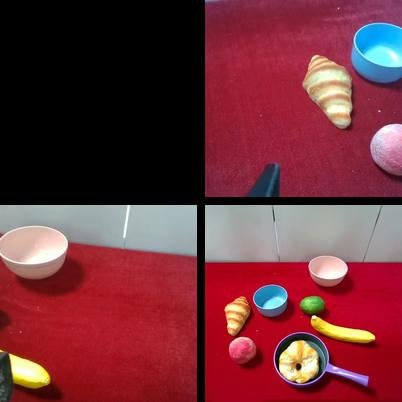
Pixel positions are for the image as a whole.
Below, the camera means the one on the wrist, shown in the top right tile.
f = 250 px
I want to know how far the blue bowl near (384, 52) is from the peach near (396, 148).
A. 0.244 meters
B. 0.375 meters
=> A
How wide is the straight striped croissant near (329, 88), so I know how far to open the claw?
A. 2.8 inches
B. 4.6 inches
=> A
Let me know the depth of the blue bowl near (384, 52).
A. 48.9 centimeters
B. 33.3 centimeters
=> A
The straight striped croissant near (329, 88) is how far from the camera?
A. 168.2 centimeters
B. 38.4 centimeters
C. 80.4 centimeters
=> B
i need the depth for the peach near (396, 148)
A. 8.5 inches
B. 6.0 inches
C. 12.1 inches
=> C
